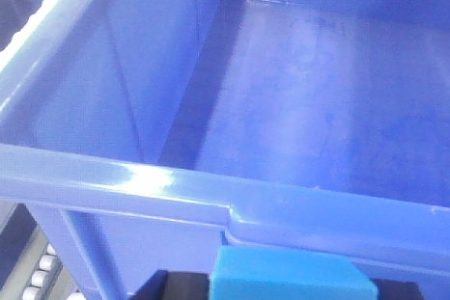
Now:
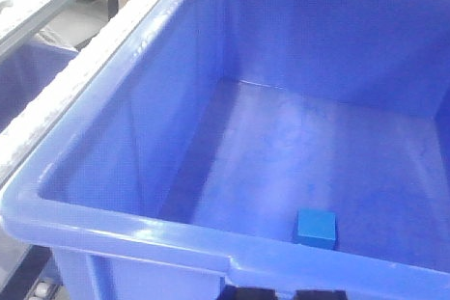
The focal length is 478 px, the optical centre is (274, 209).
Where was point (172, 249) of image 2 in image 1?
[159, 200]
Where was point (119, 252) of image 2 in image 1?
[100, 205]
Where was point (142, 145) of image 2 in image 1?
[132, 74]
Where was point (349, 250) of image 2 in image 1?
[373, 188]
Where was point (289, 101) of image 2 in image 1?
[302, 18]
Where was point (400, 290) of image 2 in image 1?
[442, 241]
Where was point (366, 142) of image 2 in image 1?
[391, 62]
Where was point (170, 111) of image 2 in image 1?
[164, 33]
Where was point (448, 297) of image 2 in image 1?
out of view
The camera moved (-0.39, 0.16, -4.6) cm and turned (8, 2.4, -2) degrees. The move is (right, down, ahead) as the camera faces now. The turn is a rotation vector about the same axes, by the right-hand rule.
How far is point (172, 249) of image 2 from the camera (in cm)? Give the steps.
Match in image 1: (159, 200)
Lens distortion: small
Corrected for the turn = (159, 200) rotated by (-8, -2.4, 2) degrees = (136, 263)
Disparity in x = 136 - 172 = -36 px
Pixels from centre = 136 - 274 = -138 px
Depth = (focal length * move right - pixels from centre * move ahead) / disparity = (478 * (-0.39) - (-138) * (-4.6)) / (-36) = (-186.42 - 634.8) / (-36) = -821.22 / (-36) = 22.8 cm
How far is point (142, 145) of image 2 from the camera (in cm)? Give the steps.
Match in image 1: (132, 74)
Lens distortion: small
Corrected for the turn = (132, 74) rotated by (-8, -2.4, 2) degrees = (118, 137)
Disparity in x = 118 - 142 = -24 px
Pixels from centre = 118 - 274 = -156 px
Depth = (focal length * move right - pixels from centre * move ahead) / disparity = (478 * (-0.39) - (-156) * (-4.6)) / (-24) = (-186.42 - 717.6) / (-24) = -904.02 / (-24) = 37.7 cm
